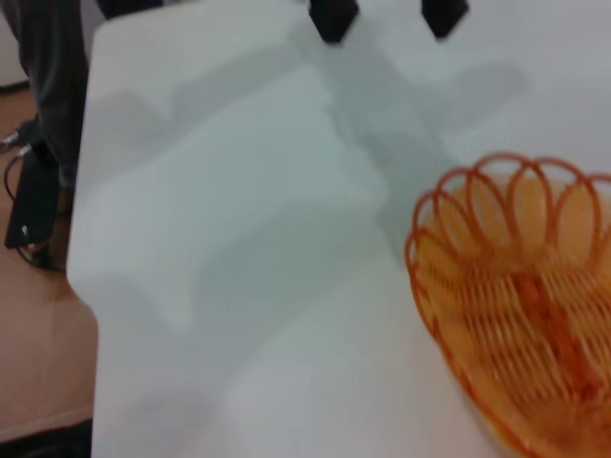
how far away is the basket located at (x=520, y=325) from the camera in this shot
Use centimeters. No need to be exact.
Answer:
31 centimeters
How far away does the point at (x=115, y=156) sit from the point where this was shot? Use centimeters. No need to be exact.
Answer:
47 centimeters
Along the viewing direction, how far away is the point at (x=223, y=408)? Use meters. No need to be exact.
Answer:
0.31 meters
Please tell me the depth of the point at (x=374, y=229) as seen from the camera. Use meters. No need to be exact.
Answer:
0.39 meters
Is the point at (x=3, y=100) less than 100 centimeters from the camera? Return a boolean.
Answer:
False
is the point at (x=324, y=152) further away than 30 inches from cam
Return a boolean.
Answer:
False
